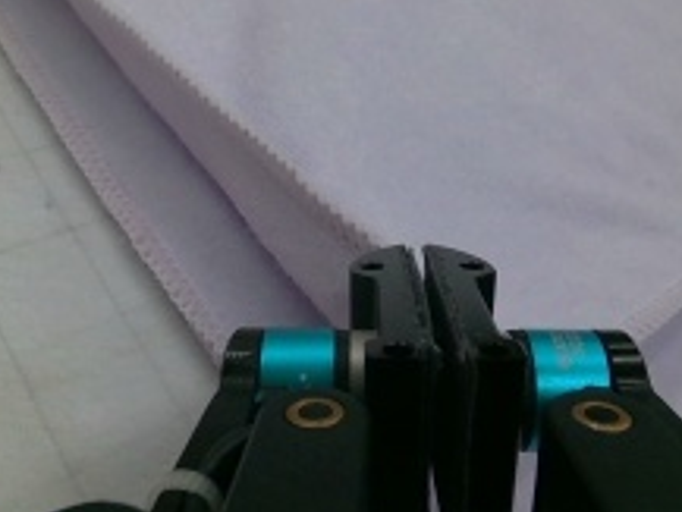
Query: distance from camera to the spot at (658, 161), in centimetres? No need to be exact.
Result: about 21 cm
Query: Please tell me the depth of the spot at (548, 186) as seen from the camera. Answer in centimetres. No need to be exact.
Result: about 18 cm
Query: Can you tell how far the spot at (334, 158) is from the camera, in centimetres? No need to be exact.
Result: about 17 cm
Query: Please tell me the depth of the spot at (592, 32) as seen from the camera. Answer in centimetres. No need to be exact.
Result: about 25 cm
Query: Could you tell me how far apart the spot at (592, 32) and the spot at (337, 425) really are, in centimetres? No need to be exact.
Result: about 22 cm
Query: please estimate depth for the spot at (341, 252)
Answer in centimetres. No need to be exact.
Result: about 13 cm
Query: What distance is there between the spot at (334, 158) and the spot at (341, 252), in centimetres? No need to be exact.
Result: about 5 cm
